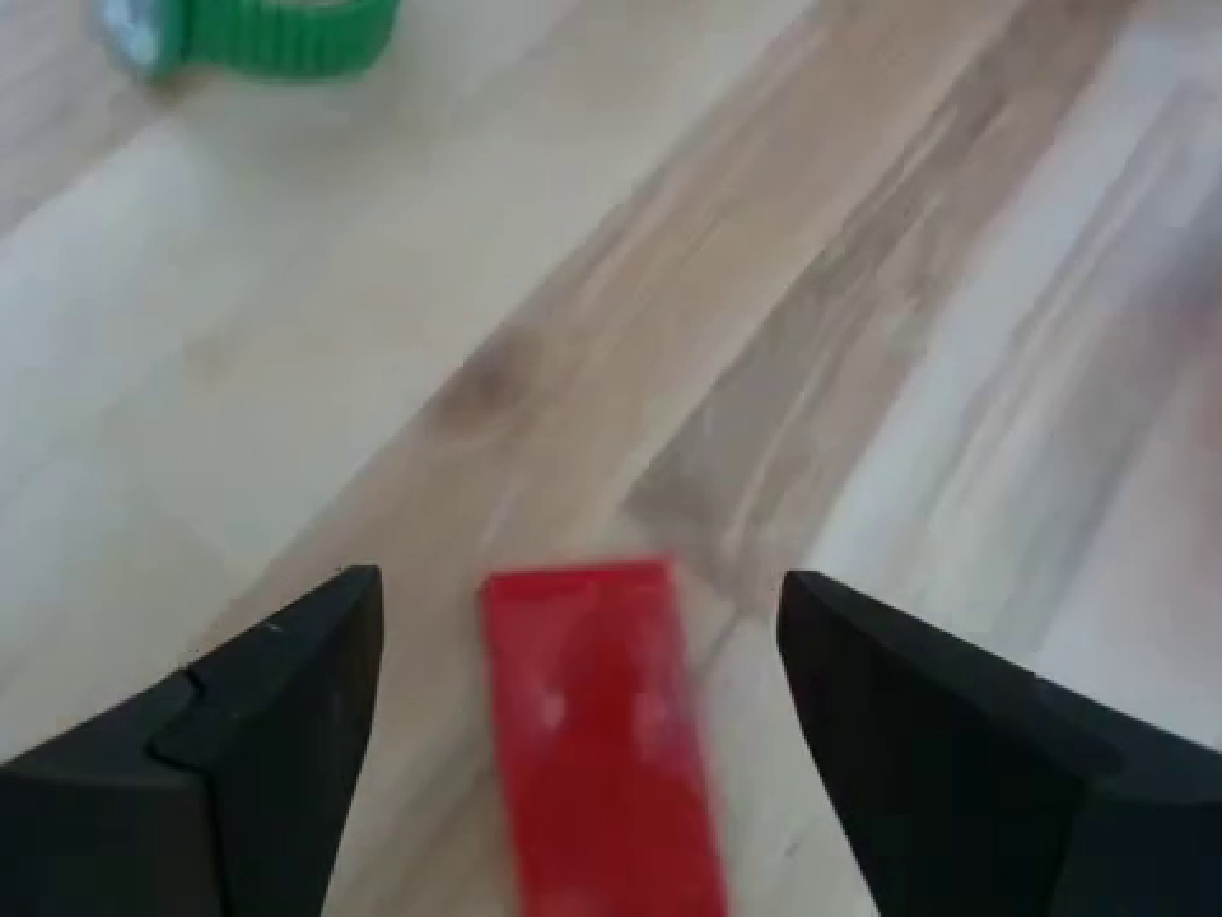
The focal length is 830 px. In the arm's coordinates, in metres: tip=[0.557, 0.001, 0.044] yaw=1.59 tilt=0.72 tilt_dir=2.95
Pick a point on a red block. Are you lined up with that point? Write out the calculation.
Red block: at (599, 727)
Where the gripper would land, going straight down: (518, 647)
Error right in the picture ≈ 0.015 m
Error up in the picture ≈ -0.014 m
Picture right, in the arm's axes = (cos(yaw), sin(yaw)) = (cos(1.59), sin(1.59)) = (-0.019, 1.000)
Picture up, in the arm's axes = (-sin(yaw), cos(yaw)) = (-1.000, -0.019)
Move = error right * picture right + error up * picture up = 0.015 * (-0.019, 1.000) + (-0.014) * (-1.000, -0.019) = (0.014, 0.015) m
Goal = tip + move = (0.557, 0.001) + (0.014, 0.015) = (0.571, 0.016) m
Length of the move = sqrt(0.014^2 + 0.015^2) = 0.021 m
Lined up (within 0.02 m)? 0.021 >= 0.02, so no
